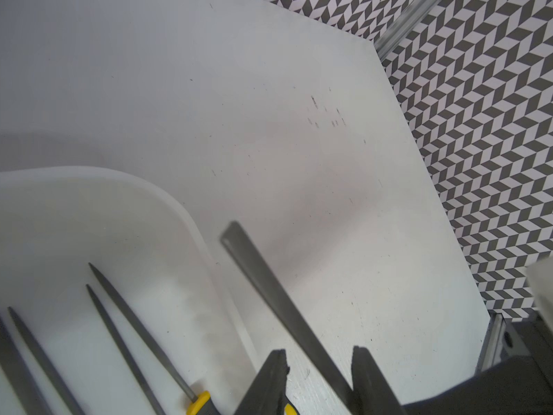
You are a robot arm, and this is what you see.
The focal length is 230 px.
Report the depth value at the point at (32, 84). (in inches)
8.1 in
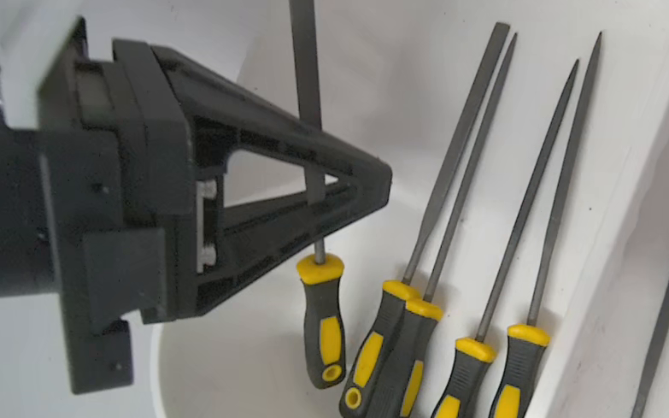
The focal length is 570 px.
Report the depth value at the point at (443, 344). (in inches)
9.4 in
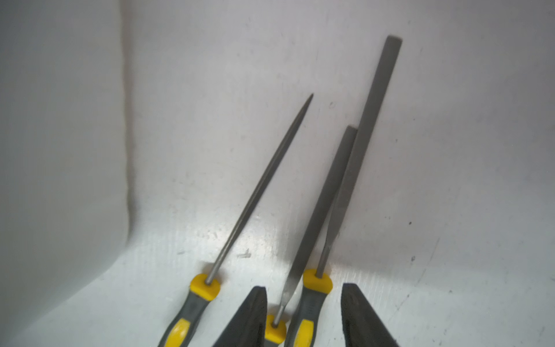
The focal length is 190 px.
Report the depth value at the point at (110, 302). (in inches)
4.9 in
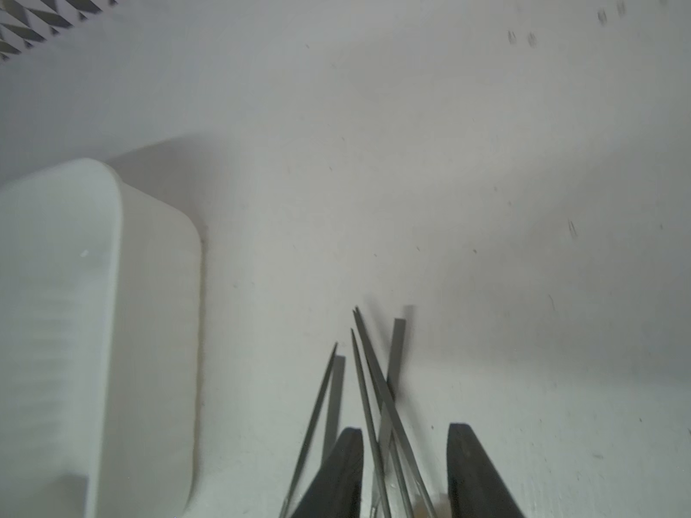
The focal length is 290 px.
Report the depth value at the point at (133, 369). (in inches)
6.6 in
